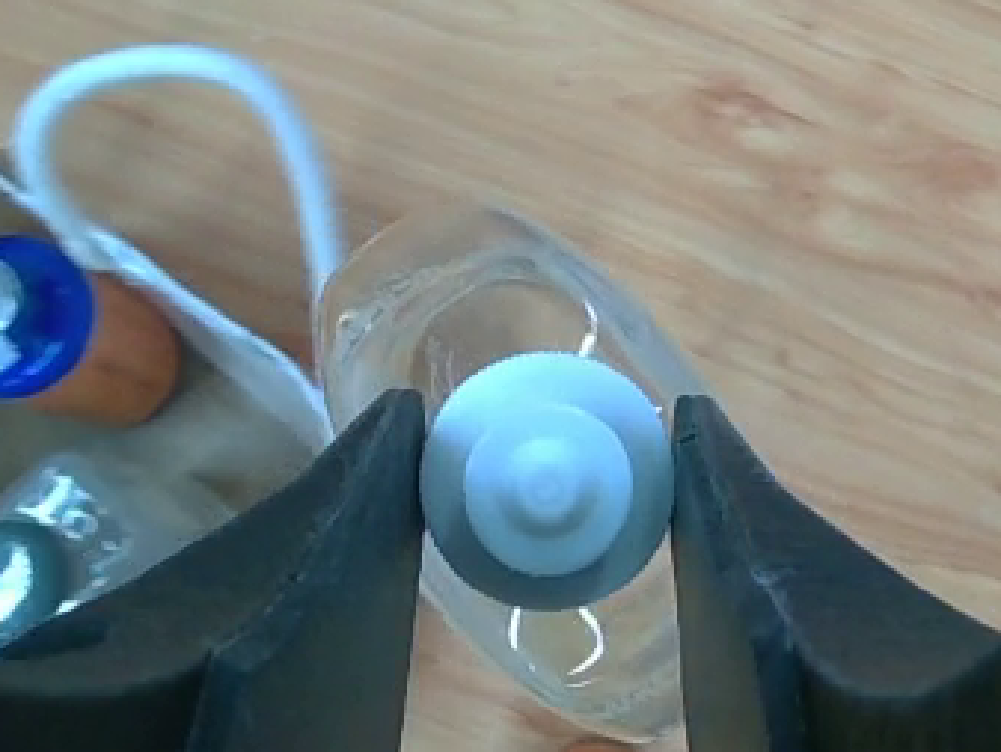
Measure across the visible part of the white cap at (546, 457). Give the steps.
Real size ~ 2.8 cm
Endpoints: (546, 355), (546, 607)
Apparent size = 607 - 355 = 252 px
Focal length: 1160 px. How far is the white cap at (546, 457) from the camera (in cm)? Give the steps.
Depth = focal length * real size / apparent size = 1160 * 2.8 / 252 = 12.9 cm
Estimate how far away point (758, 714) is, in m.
0.07
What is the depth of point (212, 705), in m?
0.07
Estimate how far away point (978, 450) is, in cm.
55.0
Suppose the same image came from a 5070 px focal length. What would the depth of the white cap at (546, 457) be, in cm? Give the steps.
Depth = focal length * real size / apparent size = 5070 * 2.8 / 252 = 56.3 cm
